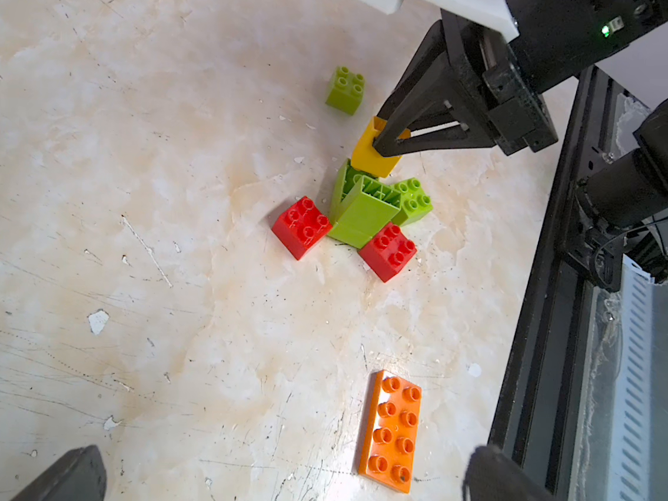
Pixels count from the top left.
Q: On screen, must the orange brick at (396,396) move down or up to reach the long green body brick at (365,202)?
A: up
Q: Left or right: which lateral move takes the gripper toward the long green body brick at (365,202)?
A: right
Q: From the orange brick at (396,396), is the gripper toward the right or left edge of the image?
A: left
